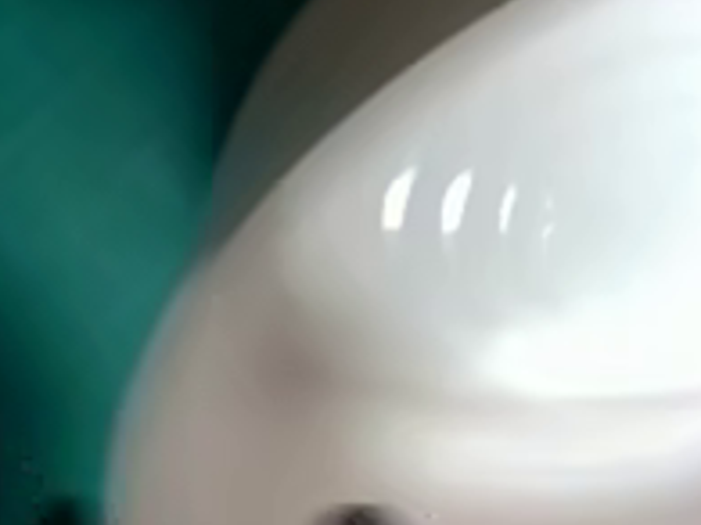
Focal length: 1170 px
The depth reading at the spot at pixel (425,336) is 132 mm.
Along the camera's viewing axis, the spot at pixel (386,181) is 120 mm out.
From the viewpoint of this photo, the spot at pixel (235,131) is 128 mm away.
